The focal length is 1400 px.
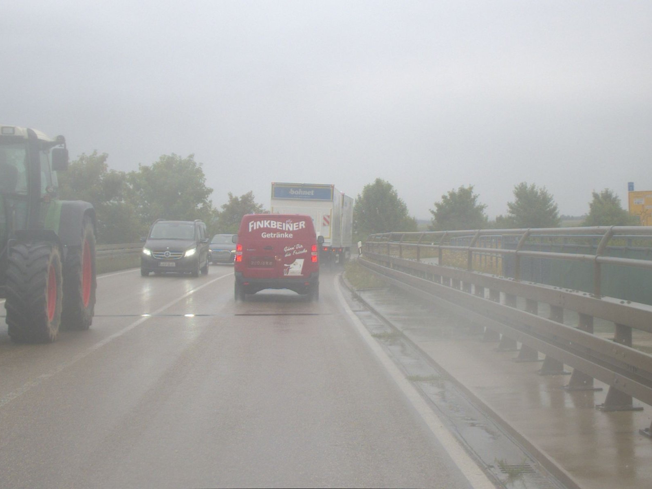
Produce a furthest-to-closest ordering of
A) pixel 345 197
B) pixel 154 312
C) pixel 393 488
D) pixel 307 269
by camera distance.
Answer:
pixel 345 197, pixel 307 269, pixel 154 312, pixel 393 488

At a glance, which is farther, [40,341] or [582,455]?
[40,341]

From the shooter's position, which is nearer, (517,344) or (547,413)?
(547,413)

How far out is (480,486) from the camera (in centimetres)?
795

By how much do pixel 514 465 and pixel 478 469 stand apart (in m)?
0.33

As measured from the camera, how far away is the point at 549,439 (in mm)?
9345

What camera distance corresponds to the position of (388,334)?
64.0 ft

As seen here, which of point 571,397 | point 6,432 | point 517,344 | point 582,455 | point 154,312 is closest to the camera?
point 582,455

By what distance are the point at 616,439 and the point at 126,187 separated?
60083 mm

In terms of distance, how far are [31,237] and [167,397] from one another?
28.6 feet

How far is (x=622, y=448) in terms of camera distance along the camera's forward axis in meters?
8.86

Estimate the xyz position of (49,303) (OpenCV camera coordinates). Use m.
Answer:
(-3.66, 0.77, 18.43)

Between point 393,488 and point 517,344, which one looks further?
point 517,344

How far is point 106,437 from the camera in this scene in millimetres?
9786

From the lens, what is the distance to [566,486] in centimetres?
808

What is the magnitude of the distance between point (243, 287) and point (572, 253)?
23.1 feet

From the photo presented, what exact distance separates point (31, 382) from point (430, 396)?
3806 mm

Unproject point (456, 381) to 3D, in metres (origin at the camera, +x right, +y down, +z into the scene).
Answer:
(1.28, 1.34, 13.76)

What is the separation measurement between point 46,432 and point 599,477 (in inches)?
160

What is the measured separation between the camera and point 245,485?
803cm

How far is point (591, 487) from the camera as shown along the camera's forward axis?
305 inches

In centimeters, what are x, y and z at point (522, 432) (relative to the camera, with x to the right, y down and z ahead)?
(138, 131, 983)

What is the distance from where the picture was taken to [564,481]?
27.0 ft
